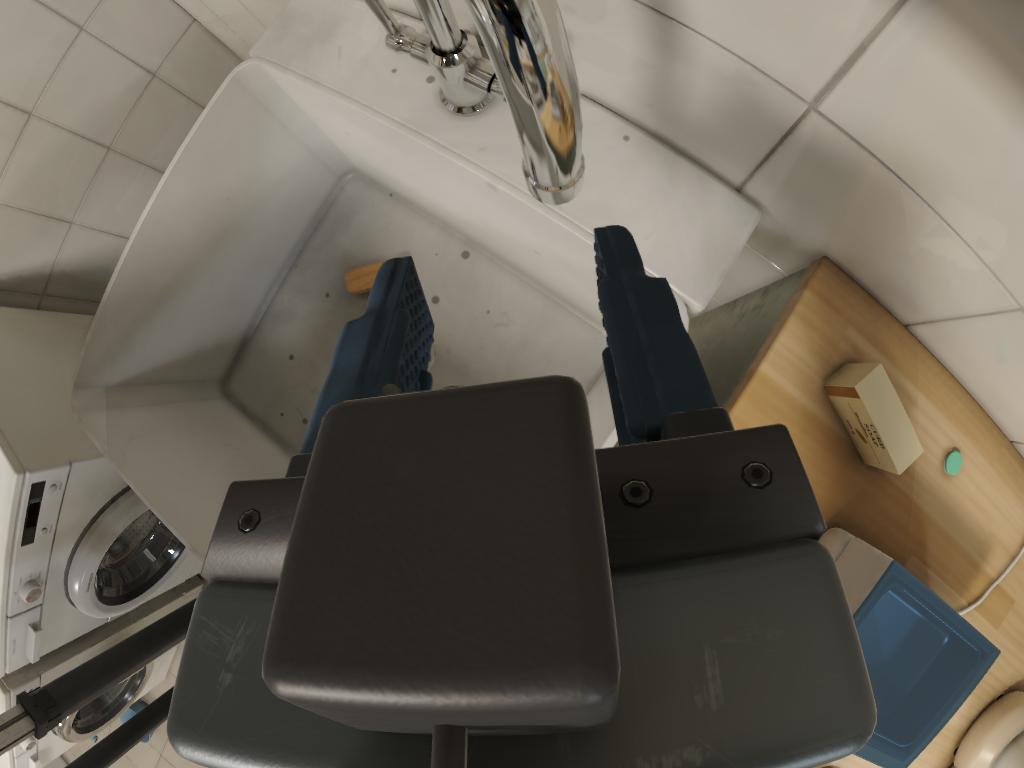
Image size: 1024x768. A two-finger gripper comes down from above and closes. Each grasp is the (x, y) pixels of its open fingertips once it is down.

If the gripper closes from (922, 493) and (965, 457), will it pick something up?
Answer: No

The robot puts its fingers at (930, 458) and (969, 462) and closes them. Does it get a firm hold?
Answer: No

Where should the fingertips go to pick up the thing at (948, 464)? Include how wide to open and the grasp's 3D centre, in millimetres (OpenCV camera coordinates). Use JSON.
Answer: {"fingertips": [[936, 488], [962, 435]], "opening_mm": 60, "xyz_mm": [425, 76, 372]}

